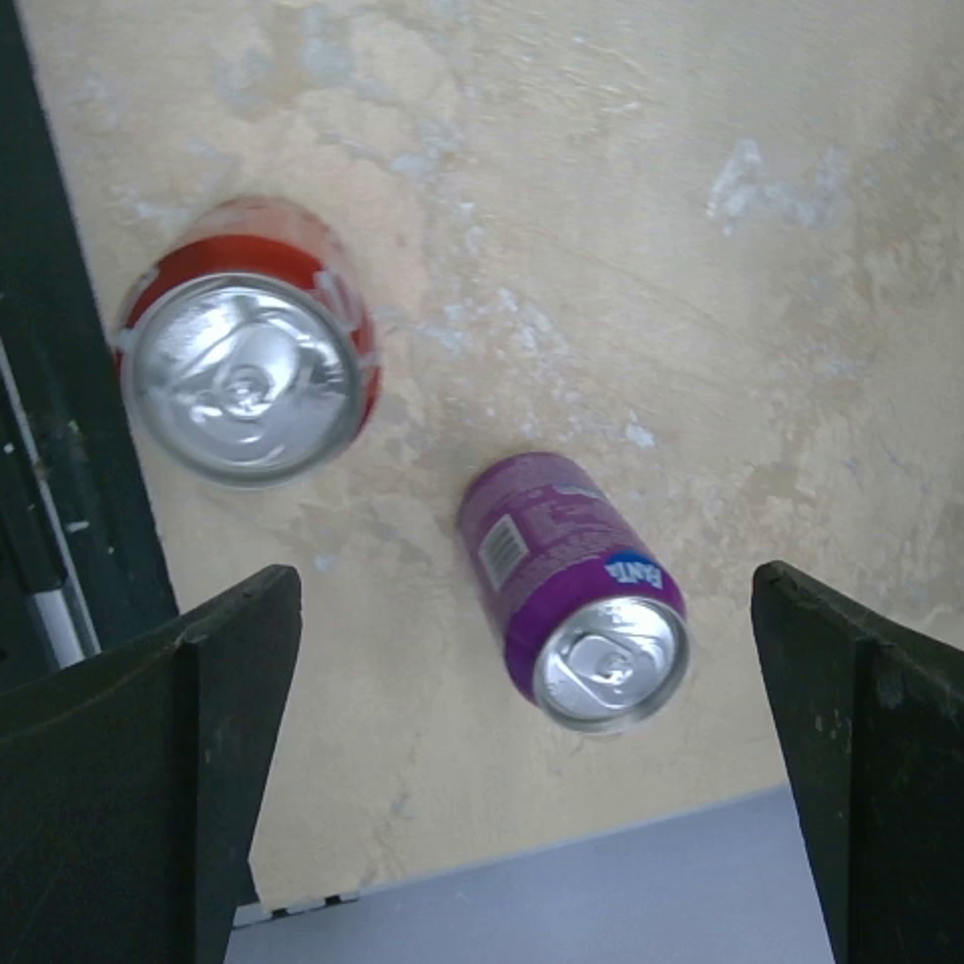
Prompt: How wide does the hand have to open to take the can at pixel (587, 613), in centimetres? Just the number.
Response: 5.9

